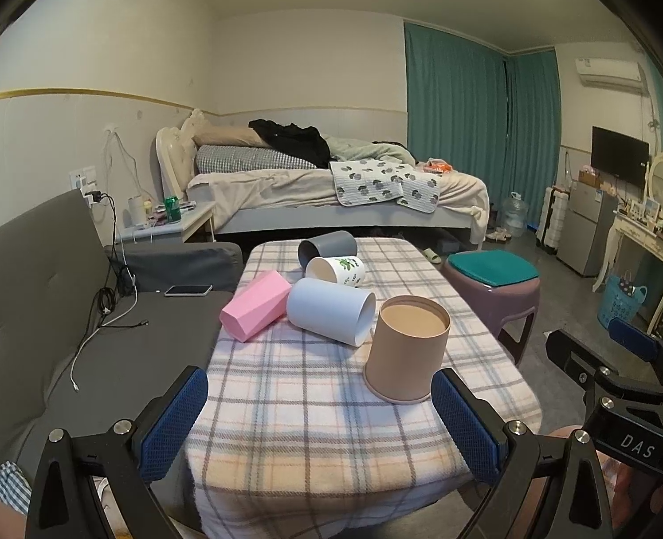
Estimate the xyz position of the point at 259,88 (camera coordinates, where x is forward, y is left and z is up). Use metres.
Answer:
(2.435, 0.746, 2.007)

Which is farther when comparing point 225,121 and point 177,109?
point 225,121

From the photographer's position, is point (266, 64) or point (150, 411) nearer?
point (150, 411)

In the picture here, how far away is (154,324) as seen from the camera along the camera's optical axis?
0.67 m

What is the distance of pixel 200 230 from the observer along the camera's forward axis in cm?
136.9

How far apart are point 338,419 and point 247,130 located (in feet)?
6.39

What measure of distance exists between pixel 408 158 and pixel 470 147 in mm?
1759

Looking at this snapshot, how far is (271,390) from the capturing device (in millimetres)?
269

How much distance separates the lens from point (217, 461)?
0.18 metres

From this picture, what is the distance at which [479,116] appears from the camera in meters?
2.75

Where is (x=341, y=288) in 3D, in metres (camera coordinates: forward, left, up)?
(0.333, -0.012, -0.023)

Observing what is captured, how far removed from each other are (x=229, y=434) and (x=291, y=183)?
57.92 inches

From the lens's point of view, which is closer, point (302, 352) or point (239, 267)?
point (302, 352)

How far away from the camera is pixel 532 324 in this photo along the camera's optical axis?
2.199ft

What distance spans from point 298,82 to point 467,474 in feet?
10.63

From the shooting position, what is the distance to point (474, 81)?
8.320ft

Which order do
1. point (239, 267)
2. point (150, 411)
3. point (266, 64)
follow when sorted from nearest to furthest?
1. point (150, 411)
2. point (239, 267)
3. point (266, 64)

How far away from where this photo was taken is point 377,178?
5.098 ft

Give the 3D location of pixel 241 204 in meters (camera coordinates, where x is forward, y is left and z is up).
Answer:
(1.510, 0.521, 0.389)

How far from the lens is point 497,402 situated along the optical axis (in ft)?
0.79

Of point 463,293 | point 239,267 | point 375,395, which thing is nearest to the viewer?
point 375,395

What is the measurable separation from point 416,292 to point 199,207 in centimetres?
121.4

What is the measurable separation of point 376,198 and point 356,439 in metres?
1.49
